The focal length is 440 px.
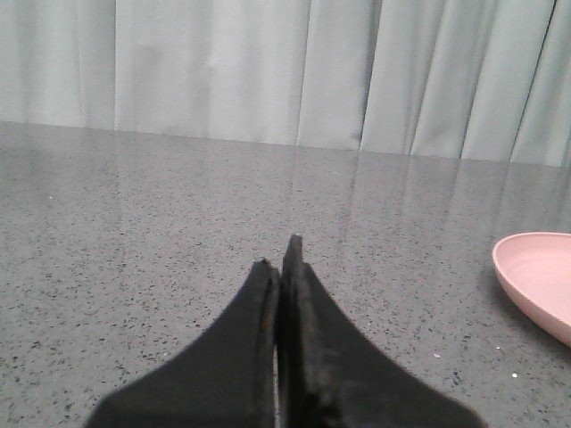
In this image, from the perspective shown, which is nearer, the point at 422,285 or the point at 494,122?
the point at 422,285

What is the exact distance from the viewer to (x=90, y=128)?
754 mm

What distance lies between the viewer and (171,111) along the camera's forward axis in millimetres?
750

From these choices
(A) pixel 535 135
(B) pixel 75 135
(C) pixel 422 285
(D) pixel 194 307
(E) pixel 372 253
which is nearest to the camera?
(D) pixel 194 307

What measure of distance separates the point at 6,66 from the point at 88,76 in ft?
0.424

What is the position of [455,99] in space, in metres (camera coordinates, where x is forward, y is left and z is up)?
(0.775, -0.298, 0.167)

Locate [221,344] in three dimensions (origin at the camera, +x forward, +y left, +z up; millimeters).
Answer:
(73, 11, -25)

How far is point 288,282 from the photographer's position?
0.109m

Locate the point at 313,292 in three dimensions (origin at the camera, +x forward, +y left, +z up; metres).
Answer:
(0.096, -0.006, -0.021)

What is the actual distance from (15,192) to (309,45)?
1.569 feet

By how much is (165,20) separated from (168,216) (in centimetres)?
41.1

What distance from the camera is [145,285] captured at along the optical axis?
30.8 centimetres

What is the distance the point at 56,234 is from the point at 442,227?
370 mm

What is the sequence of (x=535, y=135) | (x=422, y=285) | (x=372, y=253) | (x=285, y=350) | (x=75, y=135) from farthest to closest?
(x=535, y=135) > (x=75, y=135) > (x=372, y=253) > (x=422, y=285) > (x=285, y=350)

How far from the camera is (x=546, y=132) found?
0.805 meters

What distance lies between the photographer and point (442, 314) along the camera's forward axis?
307 mm

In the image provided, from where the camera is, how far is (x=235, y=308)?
0.291 ft

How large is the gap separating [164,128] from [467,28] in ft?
1.767

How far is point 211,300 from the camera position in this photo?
0.973 ft

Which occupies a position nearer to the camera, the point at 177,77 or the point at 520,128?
the point at 177,77

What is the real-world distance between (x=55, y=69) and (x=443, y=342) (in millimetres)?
713

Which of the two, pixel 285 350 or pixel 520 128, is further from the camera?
pixel 520 128

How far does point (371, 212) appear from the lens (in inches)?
19.19
